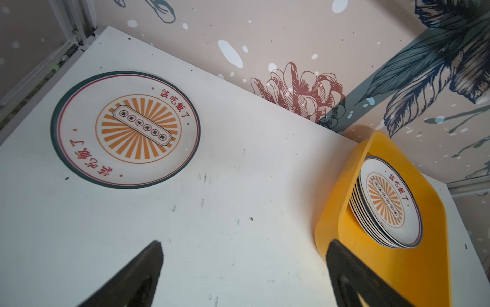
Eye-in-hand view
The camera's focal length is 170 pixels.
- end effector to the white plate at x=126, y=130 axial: 179 millimeters
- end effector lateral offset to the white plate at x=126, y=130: 170 millimeters left
